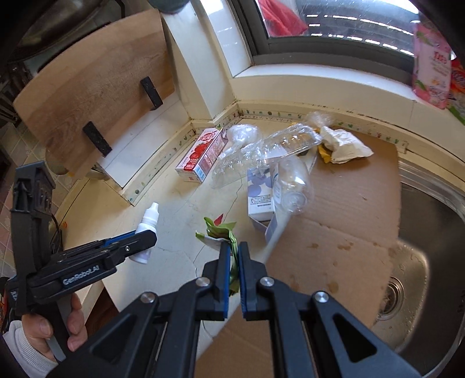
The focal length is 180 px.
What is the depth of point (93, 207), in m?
0.464
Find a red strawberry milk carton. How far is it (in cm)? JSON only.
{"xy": [203, 154], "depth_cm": 33.5}
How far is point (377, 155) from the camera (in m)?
0.241
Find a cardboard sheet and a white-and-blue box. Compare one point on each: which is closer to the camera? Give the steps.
Cardboard sheet: at (349, 218), depth ≈ 20.3 cm
White-and-blue box: at (259, 201), depth ≈ 23.6 cm
Comparison: 20.3 < 23.6
Closer: cardboard sheet
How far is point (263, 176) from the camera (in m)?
0.256
